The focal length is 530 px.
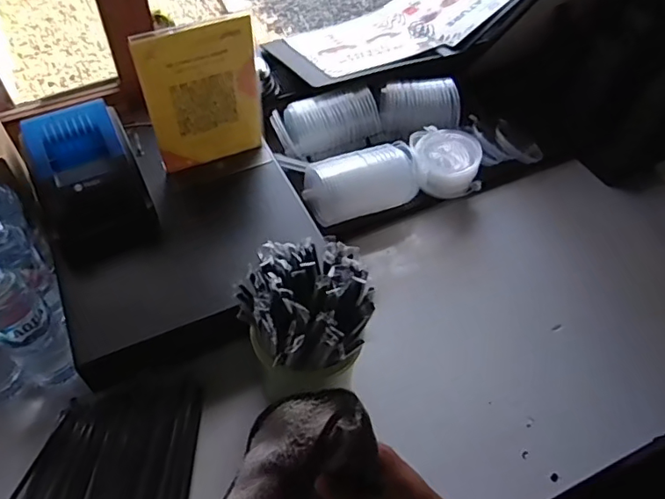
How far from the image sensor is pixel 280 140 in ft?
2.77

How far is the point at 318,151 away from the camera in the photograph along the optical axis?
34.07 inches

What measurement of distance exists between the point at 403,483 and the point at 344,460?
0.176 feet

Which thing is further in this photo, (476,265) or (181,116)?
(476,265)

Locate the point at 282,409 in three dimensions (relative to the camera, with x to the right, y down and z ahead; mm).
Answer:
(-41, 131, 434)

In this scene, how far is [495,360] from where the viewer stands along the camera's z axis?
703 mm

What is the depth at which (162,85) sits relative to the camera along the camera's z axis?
0.64 m

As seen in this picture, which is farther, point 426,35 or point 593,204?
point 426,35

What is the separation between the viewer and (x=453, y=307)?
2.430 ft

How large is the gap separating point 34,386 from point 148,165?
0.34 meters

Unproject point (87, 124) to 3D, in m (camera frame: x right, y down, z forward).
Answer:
(-0.312, -0.159, 0.660)

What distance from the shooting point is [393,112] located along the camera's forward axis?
0.90 meters

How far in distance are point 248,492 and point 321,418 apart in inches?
3.17

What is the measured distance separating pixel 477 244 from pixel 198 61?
1.549ft

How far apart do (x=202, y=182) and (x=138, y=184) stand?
0.338ft

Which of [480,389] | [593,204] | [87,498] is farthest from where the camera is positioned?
[593,204]

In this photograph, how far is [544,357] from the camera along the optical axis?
71.9 cm

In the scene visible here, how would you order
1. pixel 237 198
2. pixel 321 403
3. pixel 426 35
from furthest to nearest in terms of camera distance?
pixel 426 35 > pixel 237 198 > pixel 321 403

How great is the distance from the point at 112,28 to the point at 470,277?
642 mm

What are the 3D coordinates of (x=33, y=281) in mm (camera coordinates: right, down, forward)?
(-341, 37, 589)

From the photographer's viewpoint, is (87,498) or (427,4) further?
(427,4)

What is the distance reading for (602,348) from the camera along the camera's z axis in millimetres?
733

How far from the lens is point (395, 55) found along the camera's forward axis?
36.39 inches
